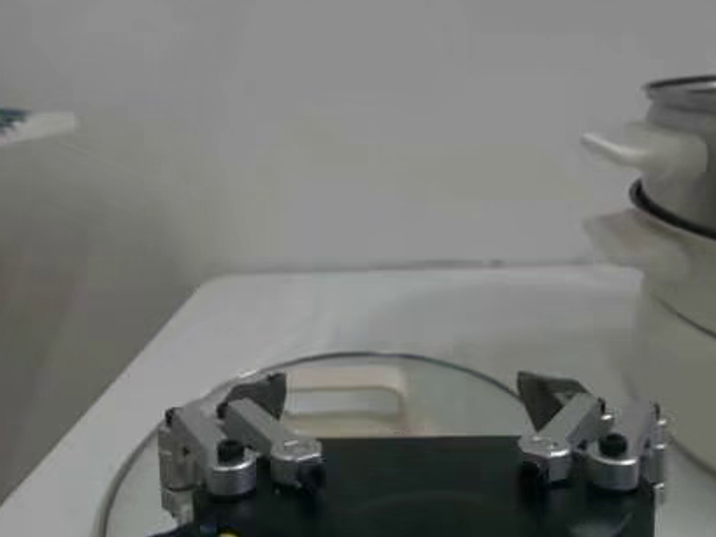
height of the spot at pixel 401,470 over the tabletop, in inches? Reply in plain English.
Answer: It's 6.3 inches up.
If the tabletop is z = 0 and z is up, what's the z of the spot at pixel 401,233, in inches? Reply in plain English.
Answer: It's 1.6 inches up.
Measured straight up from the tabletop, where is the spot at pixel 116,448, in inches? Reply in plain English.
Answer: It's 0.0 inches up.
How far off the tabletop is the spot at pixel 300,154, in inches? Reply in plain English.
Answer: Its height is 5.6 inches.
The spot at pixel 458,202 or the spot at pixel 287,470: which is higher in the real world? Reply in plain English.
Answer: The spot at pixel 287,470 is higher.
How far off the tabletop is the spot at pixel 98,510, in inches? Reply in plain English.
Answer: It's 0.0 inches up.
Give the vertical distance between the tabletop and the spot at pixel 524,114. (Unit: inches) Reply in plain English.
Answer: It's 6.9 inches up.
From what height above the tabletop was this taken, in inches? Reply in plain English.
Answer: The camera is at 9.8 inches.
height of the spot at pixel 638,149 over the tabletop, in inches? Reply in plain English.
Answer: Its height is 7.5 inches.
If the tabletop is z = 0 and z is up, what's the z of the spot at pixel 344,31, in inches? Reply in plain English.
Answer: It's 10.7 inches up.
